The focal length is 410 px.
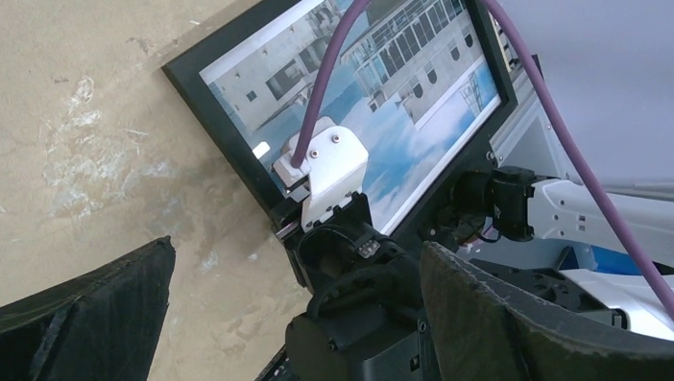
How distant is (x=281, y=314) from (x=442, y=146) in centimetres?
32.3

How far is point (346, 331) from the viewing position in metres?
0.230

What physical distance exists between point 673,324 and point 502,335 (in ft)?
0.672

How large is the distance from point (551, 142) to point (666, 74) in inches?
8.08

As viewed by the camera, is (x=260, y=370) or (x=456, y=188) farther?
(x=456, y=188)

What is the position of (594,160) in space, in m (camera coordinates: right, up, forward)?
(0.494, 0.057, 0.806)

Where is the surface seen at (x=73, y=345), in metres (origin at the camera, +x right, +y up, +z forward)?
(-0.054, -0.032, 0.083)

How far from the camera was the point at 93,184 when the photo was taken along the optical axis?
33.3cm

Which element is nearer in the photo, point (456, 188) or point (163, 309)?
point (163, 309)

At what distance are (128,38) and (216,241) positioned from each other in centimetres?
20.0

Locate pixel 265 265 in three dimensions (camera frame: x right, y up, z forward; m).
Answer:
(-0.077, -0.080, 0.443)

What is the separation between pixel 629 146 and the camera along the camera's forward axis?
0.740 m

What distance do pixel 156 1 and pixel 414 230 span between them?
41.0 cm

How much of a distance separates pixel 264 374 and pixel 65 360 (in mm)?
418

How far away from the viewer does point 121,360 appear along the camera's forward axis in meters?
0.103

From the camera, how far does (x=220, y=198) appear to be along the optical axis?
403 mm

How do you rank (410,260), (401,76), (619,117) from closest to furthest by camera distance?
(410,260)
(401,76)
(619,117)

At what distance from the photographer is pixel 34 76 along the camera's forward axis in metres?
0.300

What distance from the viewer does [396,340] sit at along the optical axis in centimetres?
22.6

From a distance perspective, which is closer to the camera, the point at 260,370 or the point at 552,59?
the point at 260,370

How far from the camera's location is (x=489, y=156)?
0.668m

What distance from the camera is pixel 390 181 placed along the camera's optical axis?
21.37 inches

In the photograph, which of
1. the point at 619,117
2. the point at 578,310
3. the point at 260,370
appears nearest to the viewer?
the point at 578,310
